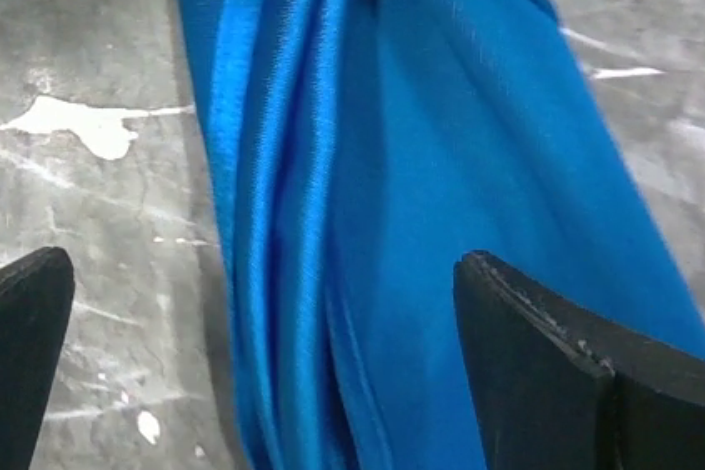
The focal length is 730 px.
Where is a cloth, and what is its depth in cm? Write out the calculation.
Location: (410, 147)
Opposite edges: (215, 206), (615, 147)
Size in pixels = √((615 - 215)² + (206 - 147)²) = 404 px
True size ≈ 9.4 cm
Distance from the camera = focal length × true size / size in pixels = 730 × 9.4 / 404 = 17.0 cm
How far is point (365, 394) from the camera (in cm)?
18.2
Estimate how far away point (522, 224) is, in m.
0.18
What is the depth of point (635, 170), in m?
0.19
